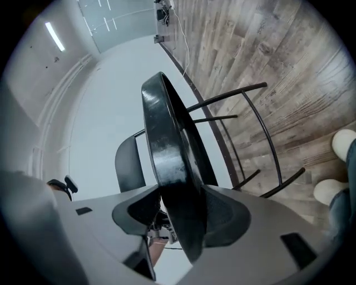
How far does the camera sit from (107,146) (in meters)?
0.751

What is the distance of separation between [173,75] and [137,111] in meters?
0.784

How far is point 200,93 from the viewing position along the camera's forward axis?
0.942m

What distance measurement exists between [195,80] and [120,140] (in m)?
1.129

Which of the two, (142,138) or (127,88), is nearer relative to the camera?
(142,138)

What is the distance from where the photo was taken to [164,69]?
1.113 metres

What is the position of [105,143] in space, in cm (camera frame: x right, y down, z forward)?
(-82.8, -0.2, 75.9)

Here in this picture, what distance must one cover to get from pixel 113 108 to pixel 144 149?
77.3 cm

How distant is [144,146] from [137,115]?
38.2 centimetres

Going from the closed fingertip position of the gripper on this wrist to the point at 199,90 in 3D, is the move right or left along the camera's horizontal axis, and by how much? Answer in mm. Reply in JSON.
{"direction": "right", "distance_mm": 260}

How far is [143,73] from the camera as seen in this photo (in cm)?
108.5

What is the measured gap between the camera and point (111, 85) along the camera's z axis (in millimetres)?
1028

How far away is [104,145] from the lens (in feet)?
2.464

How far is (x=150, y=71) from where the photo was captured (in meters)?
1.099

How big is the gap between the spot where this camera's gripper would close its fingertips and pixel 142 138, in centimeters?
75.9

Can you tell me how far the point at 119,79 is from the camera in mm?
1060

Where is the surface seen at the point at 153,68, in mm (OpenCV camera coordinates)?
(-445, -1307, 1131)

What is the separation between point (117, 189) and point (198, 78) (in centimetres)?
148.0

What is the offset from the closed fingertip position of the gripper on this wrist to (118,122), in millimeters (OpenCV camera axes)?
(-691, -292, 721)

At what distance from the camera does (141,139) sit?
769 millimetres

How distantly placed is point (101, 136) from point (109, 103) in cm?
49.4

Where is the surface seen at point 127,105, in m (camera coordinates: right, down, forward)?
(-0.634, -0.464, 0.894)
